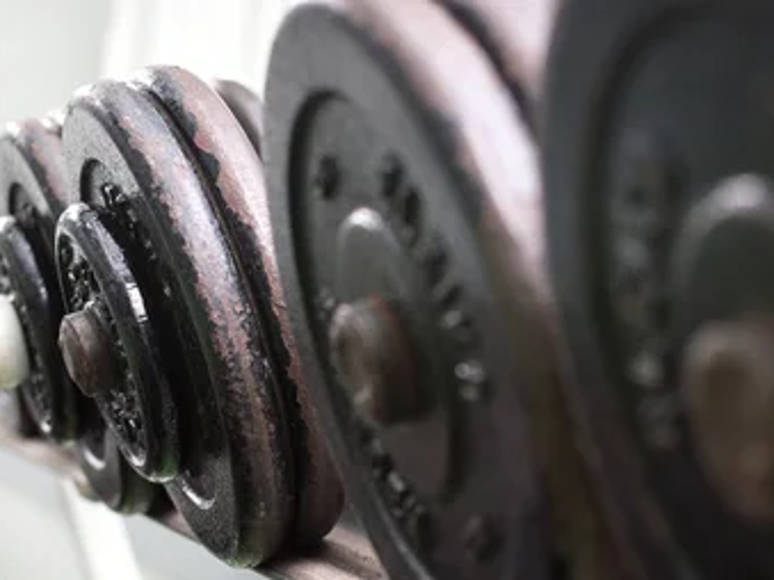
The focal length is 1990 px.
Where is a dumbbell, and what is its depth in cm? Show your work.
Location: (188, 313)
Edges: (119, 81), (261, 560)
Apparent size = √((261 − 119)² + (560 − 81)²) = 500 px
Physical size ≈ 22.1 cm
Depth = focal length × physical size ÷ apparent size = 1990 × 22.1 ÷ 500 = 88.0 cm
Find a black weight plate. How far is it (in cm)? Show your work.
Location: (188, 320)
Edges: (110, 83), (265, 558)
Apparent size = √((265 − 110)² + (558 − 83)²) = 500 px
Physical size ≈ 21.9 cm
Depth = focal length × physical size ÷ apparent size = 1990 × 21.9 ÷ 500 = 87.2 cm
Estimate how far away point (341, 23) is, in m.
0.692
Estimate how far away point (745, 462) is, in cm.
57.1
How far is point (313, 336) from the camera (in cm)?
77.9
